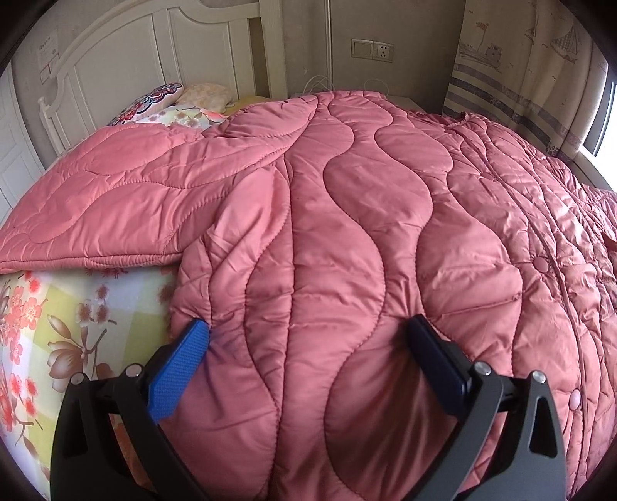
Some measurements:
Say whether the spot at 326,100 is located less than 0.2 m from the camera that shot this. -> no
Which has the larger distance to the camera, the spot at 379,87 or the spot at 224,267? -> the spot at 379,87
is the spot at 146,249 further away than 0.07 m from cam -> yes
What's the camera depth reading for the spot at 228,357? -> about 0.088 m
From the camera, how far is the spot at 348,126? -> about 0.207 m
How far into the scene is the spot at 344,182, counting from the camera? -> about 0.151 m
